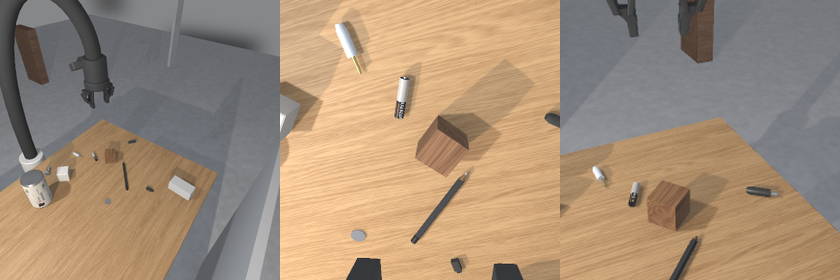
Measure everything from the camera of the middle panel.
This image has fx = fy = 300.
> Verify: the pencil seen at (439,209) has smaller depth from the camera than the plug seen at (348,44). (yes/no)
No.
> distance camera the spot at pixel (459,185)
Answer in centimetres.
37.4 centimetres.
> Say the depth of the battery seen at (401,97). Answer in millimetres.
332 millimetres.
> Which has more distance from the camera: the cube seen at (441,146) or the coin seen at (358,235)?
The coin.
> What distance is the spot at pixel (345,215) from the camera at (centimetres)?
41.8 centimetres.
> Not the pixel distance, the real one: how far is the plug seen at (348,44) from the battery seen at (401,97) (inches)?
2.8 inches.
